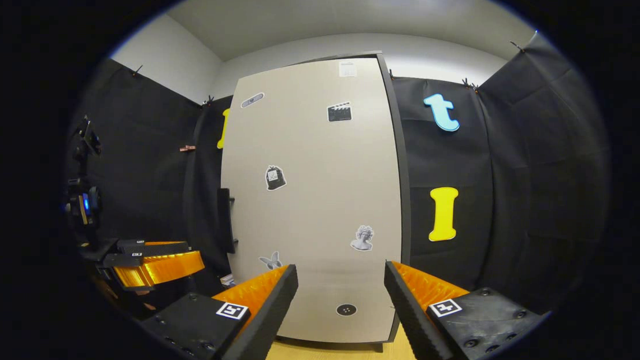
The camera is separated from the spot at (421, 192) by 29.9 inches.
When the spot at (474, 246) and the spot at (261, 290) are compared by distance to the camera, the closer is the spot at (261, 290).
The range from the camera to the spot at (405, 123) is 31.8 inches.
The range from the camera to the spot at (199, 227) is 31.3 inches.
